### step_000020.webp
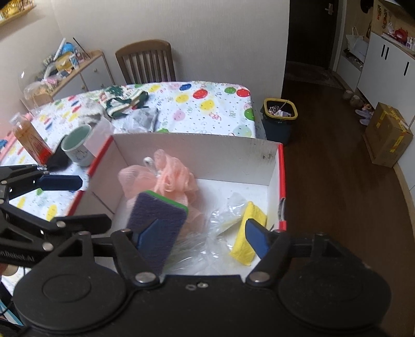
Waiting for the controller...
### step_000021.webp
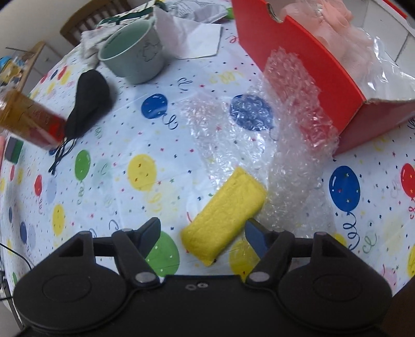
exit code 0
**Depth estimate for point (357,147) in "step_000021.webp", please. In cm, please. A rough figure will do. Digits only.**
16

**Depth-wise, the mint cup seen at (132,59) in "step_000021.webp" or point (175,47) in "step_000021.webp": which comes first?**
mint cup seen at (132,59) in "step_000021.webp"

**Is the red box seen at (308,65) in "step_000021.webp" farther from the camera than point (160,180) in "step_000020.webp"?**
No.

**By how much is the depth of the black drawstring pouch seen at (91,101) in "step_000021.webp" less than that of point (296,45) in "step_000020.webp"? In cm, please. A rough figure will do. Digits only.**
179

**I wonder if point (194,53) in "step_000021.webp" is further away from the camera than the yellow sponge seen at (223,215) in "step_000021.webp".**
Yes.

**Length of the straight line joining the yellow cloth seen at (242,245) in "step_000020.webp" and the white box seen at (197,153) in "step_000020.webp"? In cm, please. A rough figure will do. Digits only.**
16

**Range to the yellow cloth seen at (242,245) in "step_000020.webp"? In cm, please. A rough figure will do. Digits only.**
25

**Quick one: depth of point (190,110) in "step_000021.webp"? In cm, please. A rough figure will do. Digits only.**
22

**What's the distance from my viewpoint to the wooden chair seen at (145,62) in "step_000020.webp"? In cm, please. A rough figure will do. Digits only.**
116

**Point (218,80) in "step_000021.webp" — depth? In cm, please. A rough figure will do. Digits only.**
23

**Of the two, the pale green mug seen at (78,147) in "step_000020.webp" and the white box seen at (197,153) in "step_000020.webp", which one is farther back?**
pale green mug

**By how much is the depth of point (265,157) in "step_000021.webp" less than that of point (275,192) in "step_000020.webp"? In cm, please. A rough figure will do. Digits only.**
6

